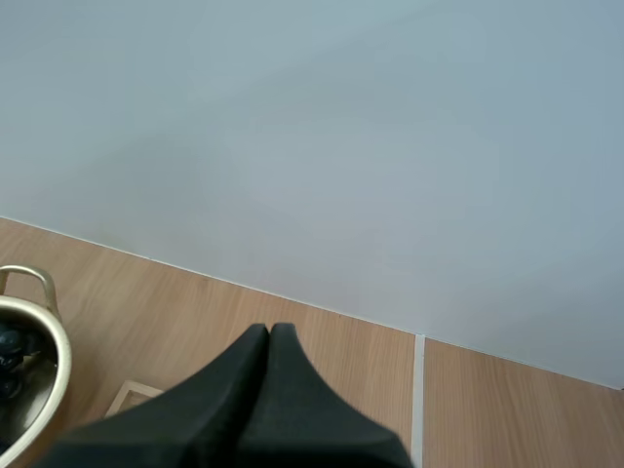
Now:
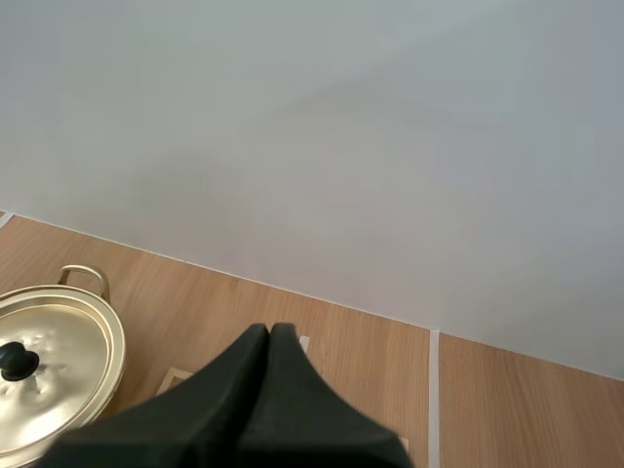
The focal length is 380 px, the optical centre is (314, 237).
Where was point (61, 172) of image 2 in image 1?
[3, 158]
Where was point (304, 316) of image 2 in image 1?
[279, 319]
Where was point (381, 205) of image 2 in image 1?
[362, 201]
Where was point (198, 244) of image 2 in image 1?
[162, 240]
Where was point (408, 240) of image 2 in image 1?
[392, 240]
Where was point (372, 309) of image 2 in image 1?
[354, 312]
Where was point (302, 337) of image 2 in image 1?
hidden
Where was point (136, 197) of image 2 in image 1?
[91, 188]
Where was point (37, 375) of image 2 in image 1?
out of view
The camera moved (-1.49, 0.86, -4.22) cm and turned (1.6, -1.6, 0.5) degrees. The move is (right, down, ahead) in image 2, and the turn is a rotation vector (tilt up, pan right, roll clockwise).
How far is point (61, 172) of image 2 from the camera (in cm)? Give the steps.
In image 1: (3, 158)
Lens distortion: small
Corrected for the turn = (3, 158) rotated by (-1.6, 1.6, -0.5) degrees = (21, 173)
Disparity in x = 21 - 61 = -40 px
Pixels from centre = 21 - 314 = -293 px
Depth = (focal length · move right - pixels from centre · move ahead) / disparity = (380 · (-1.49) - (-293) · (-4.22)) / (-40) = (-566.2 - 1236.46) / (-40) = -1802.66 / (-40) = 45.1 cm
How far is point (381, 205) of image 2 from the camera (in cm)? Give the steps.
In image 1: (362, 201)
Lens distortion: small
Corrected for the turn = (362, 201) rotated by (-1.6, 1.6, -0.5) degrees = (372, 211)
Disparity in x = 372 - 381 = -9 px, too small to triangulate
Estimated depth ≈ 37.3 cm
